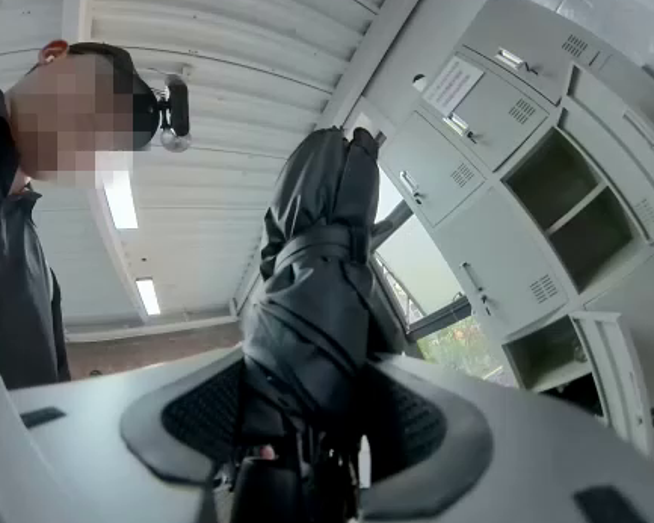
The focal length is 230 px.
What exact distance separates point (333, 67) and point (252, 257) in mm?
2637

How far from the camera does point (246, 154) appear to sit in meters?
1.787

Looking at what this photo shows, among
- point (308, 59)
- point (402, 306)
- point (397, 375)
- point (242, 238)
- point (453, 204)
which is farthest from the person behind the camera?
point (242, 238)

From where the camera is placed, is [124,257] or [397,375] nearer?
[397,375]

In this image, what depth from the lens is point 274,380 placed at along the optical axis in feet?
0.312

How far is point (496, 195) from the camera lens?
0.624 meters

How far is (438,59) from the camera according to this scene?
38.80 inches

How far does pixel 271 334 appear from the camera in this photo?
10.0cm

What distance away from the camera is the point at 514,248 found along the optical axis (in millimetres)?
598

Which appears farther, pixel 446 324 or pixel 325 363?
pixel 446 324

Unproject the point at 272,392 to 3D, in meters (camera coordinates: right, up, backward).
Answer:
(-0.024, -0.059, -0.094)

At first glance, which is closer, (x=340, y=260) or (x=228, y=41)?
(x=340, y=260)

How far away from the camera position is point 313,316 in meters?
0.100

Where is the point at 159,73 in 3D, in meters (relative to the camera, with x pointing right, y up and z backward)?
(-1.031, 1.147, -0.926)

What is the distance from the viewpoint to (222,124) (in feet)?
4.751

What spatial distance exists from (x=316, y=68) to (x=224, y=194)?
4.601 feet

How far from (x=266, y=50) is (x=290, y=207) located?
171.0 cm

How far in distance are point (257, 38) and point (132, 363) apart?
484.1 centimetres

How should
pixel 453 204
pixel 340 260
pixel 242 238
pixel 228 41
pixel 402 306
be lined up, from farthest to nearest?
pixel 242 238 > pixel 402 306 > pixel 228 41 > pixel 453 204 > pixel 340 260

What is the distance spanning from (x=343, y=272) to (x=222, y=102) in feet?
5.903

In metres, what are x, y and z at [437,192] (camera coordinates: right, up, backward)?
(0.418, 0.253, -0.792)

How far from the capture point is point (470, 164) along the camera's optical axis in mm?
672

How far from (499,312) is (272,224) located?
0.797 meters
